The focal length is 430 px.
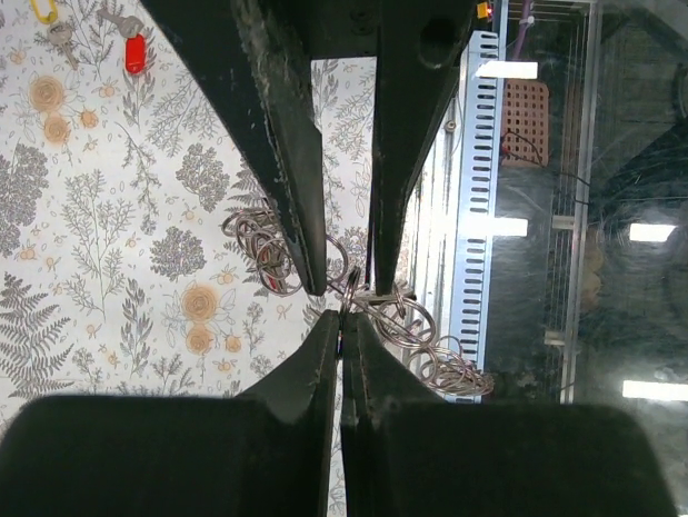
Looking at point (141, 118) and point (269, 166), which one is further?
point (141, 118)

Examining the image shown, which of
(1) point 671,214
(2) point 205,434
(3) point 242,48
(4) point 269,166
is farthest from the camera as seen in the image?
(1) point 671,214

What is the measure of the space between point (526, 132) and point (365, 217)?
7.75 inches

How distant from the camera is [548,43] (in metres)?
0.463

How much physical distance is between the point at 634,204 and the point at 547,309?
0.148 meters

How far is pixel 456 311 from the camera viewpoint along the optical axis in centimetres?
46.8

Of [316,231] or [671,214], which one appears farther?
[671,214]

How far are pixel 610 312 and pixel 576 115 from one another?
21.8 centimetres

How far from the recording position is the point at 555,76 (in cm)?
46.3

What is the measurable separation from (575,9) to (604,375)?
39.8 centimetres

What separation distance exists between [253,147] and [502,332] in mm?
424

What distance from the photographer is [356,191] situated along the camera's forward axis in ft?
1.546

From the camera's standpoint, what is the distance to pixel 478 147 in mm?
466

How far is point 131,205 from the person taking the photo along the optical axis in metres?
0.480

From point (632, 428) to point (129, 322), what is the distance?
1.712 ft

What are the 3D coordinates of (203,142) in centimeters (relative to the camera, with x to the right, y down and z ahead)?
(-15.3, -12.7, 47.6)

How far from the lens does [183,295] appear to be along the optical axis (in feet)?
1.569

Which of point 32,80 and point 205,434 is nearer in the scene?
point 205,434

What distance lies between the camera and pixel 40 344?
485 millimetres

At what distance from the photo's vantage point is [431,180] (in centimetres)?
46.8

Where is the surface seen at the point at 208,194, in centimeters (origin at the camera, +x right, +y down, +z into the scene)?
(-14.9, -7.1, 47.6)

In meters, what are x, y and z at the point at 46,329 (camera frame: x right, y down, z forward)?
(-0.335, 0.080, 0.484)

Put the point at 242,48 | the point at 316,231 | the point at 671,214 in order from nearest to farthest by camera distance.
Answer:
the point at 242,48, the point at 316,231, the point at 671,214
